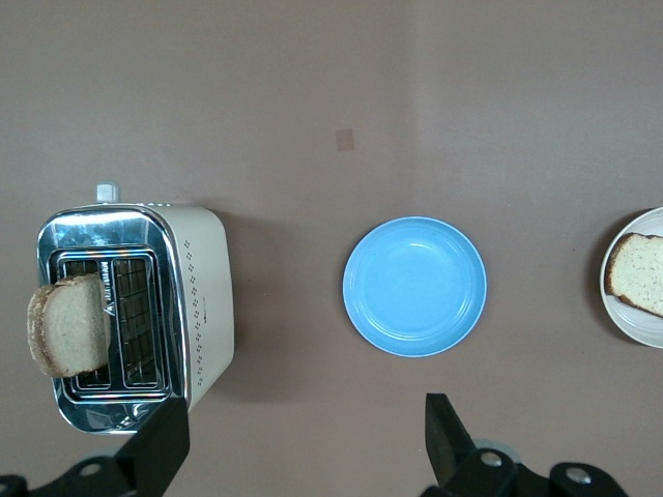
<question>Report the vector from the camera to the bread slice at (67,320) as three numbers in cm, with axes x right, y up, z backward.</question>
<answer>-26.5, -6.7, -39.5</answer>
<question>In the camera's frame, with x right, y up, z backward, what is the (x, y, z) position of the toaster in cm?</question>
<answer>-18.1, -0.3, -40.9</answer>
